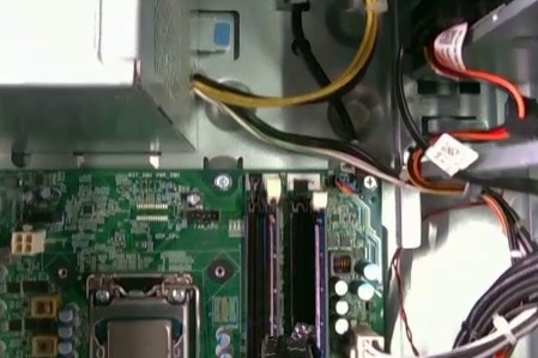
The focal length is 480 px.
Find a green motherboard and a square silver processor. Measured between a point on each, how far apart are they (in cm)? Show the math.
Green motherboard: at (47, 301), depth ≈ 21.9 cm
Square silver processor: at (137, 344), depth ≈ 22.1 cm
Gap across the image ≈ 4.6 cm
Depth gap = 22.1 - 21.9 = 0.2 cm
Straight-line distance = √(gap across the image² + depth gap²) = √(4.6² + 0.2²) = 4.6 cm
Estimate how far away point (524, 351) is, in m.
0.254
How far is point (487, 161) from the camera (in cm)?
15.9
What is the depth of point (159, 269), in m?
0.229
